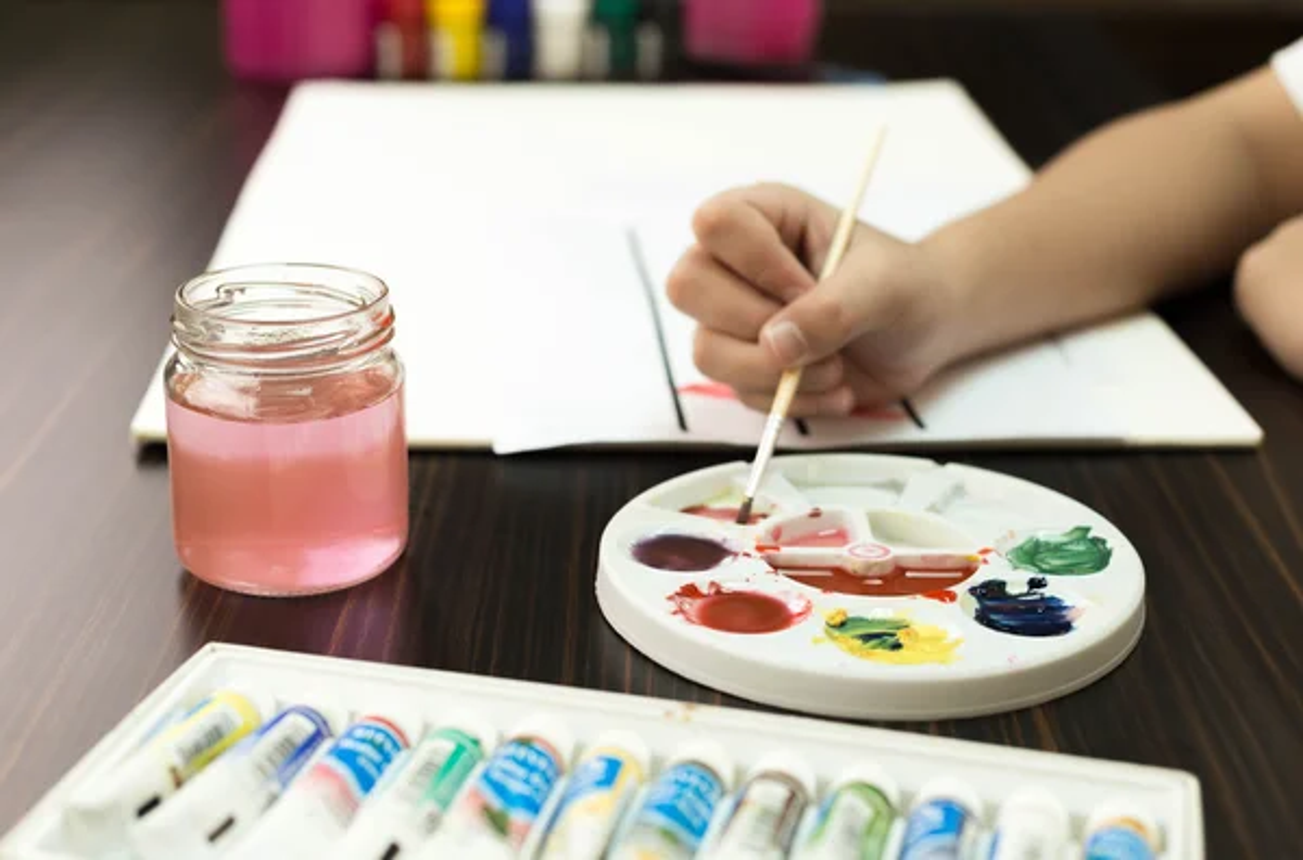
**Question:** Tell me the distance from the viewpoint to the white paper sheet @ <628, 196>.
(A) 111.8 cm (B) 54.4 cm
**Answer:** (A) 111.8 cm

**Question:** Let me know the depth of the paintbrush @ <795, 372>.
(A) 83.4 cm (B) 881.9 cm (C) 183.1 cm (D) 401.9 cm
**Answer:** (A) 83.4 cm

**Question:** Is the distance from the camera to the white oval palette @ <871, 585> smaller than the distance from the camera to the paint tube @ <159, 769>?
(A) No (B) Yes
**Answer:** (A) No

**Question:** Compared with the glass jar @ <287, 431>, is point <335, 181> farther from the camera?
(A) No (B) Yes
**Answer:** (B) Yes

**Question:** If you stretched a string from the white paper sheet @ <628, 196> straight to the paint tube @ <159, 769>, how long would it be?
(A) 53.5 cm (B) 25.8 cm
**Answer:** (A) 53.5 cm

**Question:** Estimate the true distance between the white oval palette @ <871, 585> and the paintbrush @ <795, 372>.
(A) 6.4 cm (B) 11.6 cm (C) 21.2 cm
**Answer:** (B) 11.6 cm

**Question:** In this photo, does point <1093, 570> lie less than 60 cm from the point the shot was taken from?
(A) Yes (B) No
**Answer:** (B) No

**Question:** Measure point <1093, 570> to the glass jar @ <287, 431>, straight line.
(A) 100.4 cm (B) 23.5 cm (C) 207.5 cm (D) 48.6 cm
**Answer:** (B) 23.5 cm

